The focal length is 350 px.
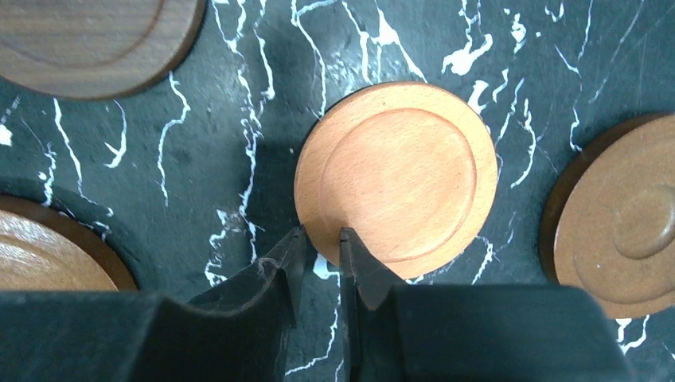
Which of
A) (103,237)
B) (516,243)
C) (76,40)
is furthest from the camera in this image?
(516,243)

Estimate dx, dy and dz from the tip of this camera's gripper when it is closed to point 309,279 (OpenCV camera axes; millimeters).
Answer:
(-6, 23, 15)

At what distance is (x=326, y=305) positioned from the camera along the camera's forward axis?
17.0cm

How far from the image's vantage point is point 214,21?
0.126 metres

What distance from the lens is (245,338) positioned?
0.189 feet

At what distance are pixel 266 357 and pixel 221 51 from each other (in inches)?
4.28

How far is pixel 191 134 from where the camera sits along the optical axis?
0.450 ft

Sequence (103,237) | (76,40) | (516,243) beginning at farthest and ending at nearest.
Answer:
(516,243), (103,237), (76,40)

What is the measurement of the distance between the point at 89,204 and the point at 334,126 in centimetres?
10.5

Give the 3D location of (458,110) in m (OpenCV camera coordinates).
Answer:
(0.048, -0.034, 0.139)

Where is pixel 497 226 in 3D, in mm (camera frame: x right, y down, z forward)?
(79, 16, 170)

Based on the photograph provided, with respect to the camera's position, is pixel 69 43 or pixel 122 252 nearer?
pixel 69 43

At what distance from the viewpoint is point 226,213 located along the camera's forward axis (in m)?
0.149

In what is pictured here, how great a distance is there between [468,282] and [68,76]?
0.631 feet

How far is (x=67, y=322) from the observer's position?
3.2cm

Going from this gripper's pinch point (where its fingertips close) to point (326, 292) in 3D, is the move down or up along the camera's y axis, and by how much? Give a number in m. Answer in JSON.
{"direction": "down", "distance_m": 0.030}

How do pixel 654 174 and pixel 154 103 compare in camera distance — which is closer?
pixel 154 103

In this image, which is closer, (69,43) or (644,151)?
(69,43)

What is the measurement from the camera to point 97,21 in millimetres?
116

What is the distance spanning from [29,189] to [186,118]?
6.9 cm

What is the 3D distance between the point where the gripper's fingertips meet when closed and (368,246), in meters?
0.023

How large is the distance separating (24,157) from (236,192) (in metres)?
0.080

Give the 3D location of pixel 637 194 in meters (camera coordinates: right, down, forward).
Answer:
(0.147, 0.000, 0.167)

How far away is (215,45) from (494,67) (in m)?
0.114

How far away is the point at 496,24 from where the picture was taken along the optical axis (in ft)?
0.460

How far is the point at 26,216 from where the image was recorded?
127mm

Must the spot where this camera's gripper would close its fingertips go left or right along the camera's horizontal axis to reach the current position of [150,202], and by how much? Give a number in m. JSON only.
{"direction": "left", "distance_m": 0.070}
